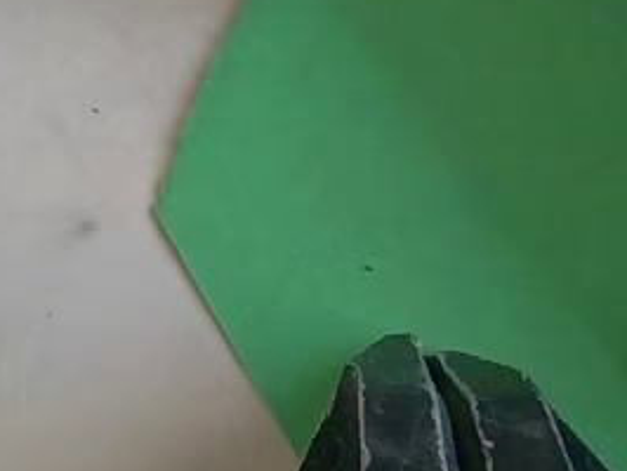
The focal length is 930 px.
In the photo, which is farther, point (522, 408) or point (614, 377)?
point (614, 377)

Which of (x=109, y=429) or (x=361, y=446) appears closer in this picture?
(x=361, y=446)

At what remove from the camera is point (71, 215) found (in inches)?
4.67

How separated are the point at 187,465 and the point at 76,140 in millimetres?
48

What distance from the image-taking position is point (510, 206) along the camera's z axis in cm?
11.0

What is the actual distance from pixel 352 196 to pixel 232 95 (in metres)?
0.02

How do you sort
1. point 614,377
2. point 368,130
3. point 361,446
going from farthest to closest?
1. point 368,130
2. point 614,377
3. point 361,446

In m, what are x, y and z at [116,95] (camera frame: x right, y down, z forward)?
(-0.027, -0.019, 0.128)

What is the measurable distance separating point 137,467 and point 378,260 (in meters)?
0.04

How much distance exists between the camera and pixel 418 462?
70mm

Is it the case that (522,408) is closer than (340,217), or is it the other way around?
(522,408)

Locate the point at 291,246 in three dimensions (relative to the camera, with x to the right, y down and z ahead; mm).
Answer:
(-3, 1, 112)

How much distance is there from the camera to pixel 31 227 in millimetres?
118

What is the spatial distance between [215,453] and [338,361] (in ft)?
0.06

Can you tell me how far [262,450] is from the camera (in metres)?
0.10

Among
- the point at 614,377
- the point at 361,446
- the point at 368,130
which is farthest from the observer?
the point at 368,130

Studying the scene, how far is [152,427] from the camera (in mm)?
104

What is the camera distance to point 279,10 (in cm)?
13.1

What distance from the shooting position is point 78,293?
11.3 centimetres

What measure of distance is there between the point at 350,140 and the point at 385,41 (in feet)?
0.05

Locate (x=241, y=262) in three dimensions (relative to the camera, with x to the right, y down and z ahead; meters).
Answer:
(-0.008, 0.003, 0.112)

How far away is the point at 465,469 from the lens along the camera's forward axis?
0.07 m

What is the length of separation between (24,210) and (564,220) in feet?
0.22
